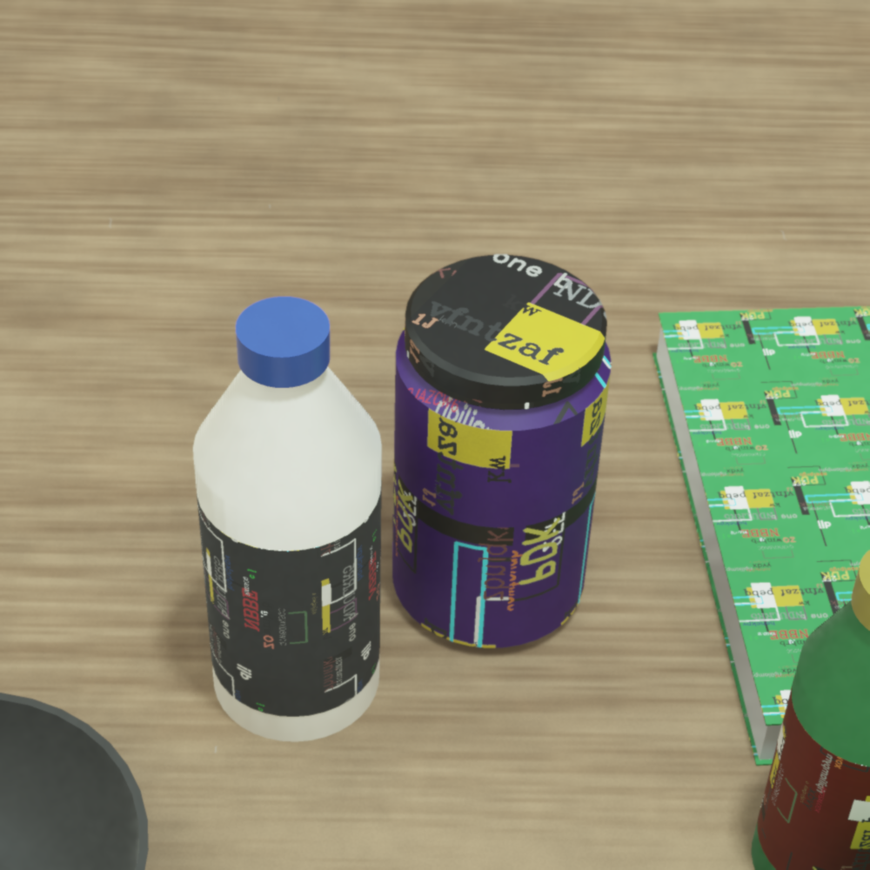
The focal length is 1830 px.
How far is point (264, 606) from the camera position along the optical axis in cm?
63.0

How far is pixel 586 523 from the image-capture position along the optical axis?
2.269ft

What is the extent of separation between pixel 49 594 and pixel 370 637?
0.145 m

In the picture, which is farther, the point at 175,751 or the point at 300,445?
the point at 175,751

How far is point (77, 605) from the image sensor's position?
0.726m

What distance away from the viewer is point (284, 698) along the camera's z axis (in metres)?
0.663

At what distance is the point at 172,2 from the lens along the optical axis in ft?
3.479

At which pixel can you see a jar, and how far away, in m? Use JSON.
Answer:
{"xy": [497, 448], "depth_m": 0.634}

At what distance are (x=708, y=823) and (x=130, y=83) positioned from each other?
54.3 centimetres

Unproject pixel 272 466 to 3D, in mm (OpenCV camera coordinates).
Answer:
(-53, 10, 593)

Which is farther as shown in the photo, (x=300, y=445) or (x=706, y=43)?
(x=706, y=43)

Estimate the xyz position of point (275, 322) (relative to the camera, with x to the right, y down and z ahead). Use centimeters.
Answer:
(-5.1, -3.6, 58.4)

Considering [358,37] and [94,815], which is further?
[358,37]

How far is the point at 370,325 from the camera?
0.855 m

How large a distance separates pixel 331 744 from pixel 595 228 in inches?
13.44

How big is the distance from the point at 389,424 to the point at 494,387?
0.631 ft

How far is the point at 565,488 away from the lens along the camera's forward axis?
659 millimetres

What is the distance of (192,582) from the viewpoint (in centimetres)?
73.7
